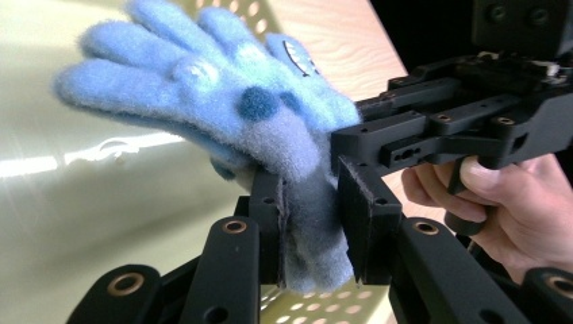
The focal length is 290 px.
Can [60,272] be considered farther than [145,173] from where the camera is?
No

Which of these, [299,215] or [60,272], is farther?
[60,272]

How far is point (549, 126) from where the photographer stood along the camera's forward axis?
0.424 ft

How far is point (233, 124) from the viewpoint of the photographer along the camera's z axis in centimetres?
9.0

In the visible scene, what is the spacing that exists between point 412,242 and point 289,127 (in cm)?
5.0

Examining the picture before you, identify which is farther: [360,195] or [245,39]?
[245,39]

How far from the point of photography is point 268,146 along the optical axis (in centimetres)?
9.0

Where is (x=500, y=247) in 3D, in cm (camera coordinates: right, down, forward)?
(14.2, 5.7, 19.1)

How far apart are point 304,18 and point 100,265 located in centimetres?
39.2

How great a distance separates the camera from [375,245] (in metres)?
0.074

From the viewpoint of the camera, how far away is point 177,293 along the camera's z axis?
0.062 meters

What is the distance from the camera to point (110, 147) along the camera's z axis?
182 mm

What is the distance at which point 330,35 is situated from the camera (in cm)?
45.7

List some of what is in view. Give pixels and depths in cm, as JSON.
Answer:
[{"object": "glove", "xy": [203, 74], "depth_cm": 8.7}]

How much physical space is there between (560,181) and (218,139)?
202mm

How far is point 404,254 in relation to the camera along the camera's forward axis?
2.55 inches

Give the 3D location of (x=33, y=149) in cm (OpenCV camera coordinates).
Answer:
(-13.5, -0.7, 15.6)

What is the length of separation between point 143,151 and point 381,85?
446 mm
